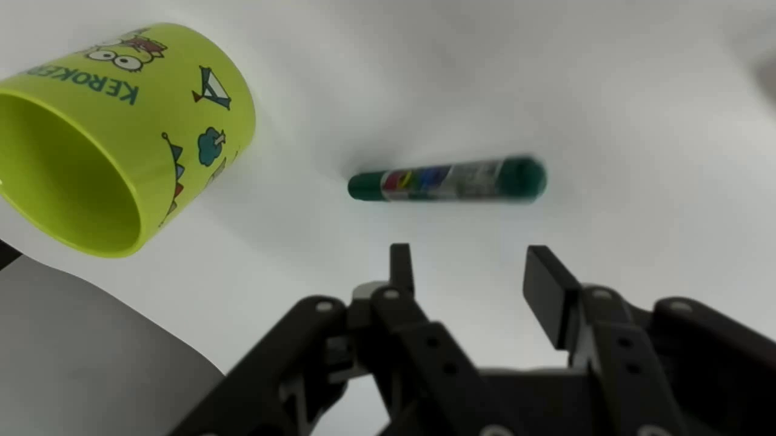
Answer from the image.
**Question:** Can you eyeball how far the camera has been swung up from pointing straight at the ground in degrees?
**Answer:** 42 degrees

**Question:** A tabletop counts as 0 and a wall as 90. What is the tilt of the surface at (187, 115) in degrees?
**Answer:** 88 degrees

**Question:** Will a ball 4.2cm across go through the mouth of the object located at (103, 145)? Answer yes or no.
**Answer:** yes

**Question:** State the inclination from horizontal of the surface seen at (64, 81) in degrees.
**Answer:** 88 degrees

